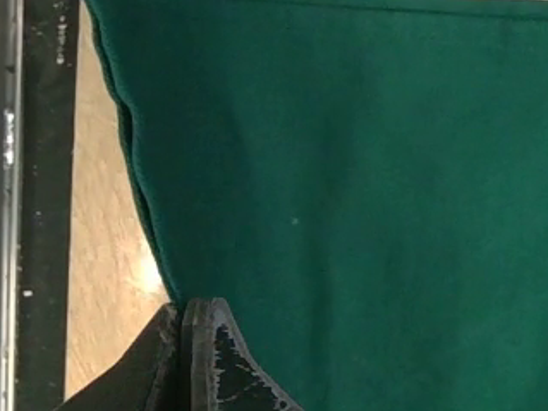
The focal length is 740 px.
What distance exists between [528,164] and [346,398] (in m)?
0.094

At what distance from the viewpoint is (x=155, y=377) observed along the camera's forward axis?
10.1cm

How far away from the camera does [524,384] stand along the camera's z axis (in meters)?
0.239

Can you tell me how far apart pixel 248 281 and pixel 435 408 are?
0.242ft

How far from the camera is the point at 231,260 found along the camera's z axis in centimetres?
23.1

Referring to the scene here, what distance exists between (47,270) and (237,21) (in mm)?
114

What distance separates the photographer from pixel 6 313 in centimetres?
27.1

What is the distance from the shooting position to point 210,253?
0.754 feet

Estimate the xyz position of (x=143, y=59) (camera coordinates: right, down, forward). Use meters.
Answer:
(-0.041, -0.045, 0.225)

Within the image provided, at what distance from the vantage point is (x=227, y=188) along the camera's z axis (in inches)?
9.10

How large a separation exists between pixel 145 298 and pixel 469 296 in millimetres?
108

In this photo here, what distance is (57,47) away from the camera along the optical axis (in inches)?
10.00

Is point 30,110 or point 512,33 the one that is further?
point 30,110

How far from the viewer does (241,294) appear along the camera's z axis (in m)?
0.232

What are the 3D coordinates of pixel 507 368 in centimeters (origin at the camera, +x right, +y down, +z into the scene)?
(7.4, 5.2, 23.9)

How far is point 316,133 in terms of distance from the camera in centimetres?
23.5

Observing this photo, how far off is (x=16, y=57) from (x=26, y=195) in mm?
49

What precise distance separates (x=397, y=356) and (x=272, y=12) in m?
0.117

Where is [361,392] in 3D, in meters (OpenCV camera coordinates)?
(0.028, 0.060, 0.241)
